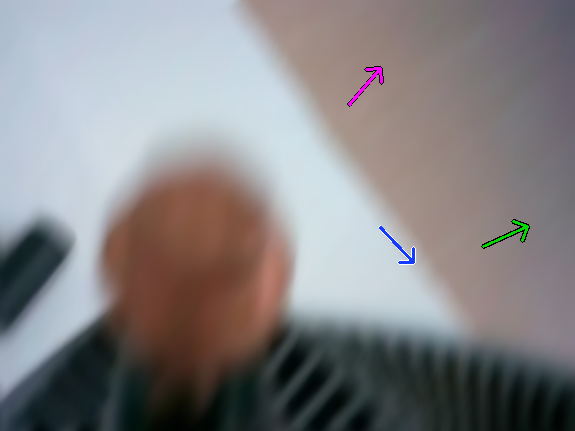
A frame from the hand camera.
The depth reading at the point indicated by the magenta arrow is 24 centimetres.
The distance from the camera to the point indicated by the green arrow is 24 centimetres.
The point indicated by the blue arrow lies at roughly 28 centimetres from the camera.
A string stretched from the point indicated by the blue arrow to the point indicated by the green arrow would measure 7 centimetres.
